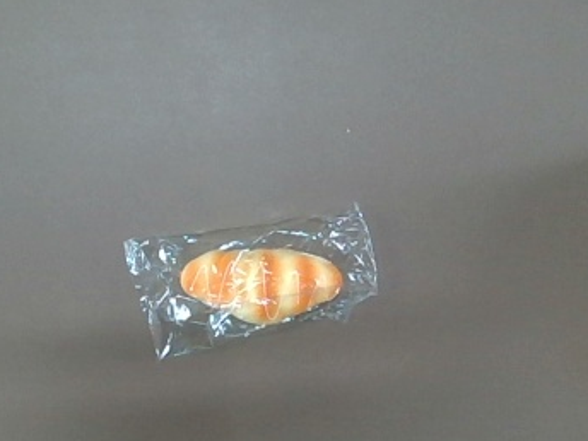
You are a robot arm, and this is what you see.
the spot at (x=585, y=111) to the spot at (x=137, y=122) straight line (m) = 0.37
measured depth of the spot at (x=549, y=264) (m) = 0.58
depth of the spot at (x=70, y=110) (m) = 0.53
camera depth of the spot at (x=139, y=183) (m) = 0.54
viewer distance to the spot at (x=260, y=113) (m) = 0.55
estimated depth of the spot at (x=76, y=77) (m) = 0.53
